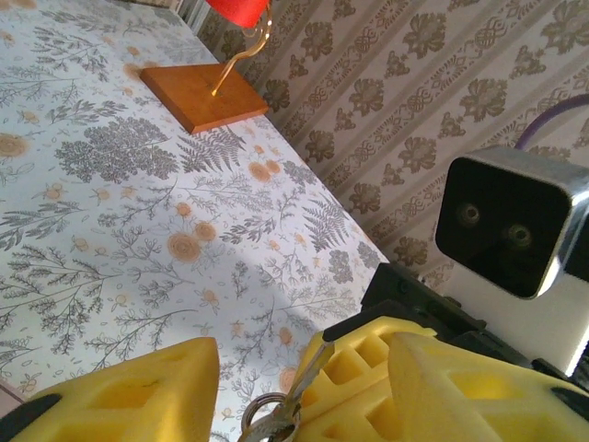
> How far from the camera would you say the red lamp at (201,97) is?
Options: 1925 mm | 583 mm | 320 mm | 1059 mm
583 mm
